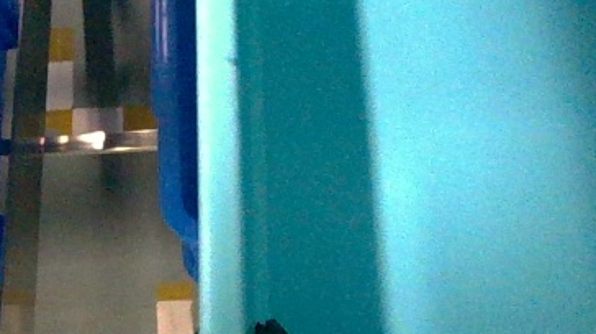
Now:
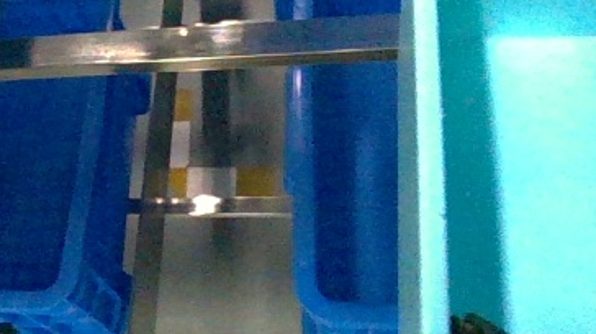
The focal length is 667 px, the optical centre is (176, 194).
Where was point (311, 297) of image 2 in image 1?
[178, 218]
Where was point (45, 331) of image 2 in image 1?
out of view
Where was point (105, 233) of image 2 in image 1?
out of view
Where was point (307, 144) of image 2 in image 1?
[172, 65]
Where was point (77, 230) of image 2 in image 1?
out of view
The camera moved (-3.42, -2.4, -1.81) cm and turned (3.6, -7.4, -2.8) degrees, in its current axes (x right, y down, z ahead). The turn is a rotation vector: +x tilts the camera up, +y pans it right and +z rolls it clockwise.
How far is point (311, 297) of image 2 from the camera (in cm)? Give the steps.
Match in image 1: (178, 218)
Lens distortion: small
With the camera's turn undone = (178, 218) rotated by (-3.6, 7.4, 2.8) degrees = (263, 263)
Disparity in x = 263 - 311 = -48 px
Pixels from centre = 263 - 176 = 87 px
Depth = (focal length * move right - pixels from centre * move ahead) / disparity = (667 * (-3.42) - 87 * (-1.81)) / (-48) = (-2281.14 - (-157.47)) / (-48) = -2123.67 / (-48) = 44.2 cm
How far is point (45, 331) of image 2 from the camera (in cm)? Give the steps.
Match in image 1: out of view, so can't triangulate
Depth ≈ 56.8 cm
